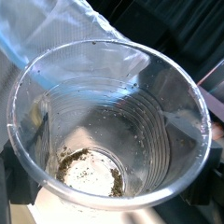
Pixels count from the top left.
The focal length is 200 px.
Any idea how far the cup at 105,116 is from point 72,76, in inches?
They're about 1.9 inches apart.
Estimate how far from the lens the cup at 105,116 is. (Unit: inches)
Around 5.9 inches.
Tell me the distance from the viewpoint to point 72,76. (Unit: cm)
Approximately 11.1 centimetres.
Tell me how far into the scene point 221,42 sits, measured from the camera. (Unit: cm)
The depth is 177.3 centimetres.
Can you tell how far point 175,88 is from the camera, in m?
0.096 metres or so.
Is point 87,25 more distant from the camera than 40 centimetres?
nope
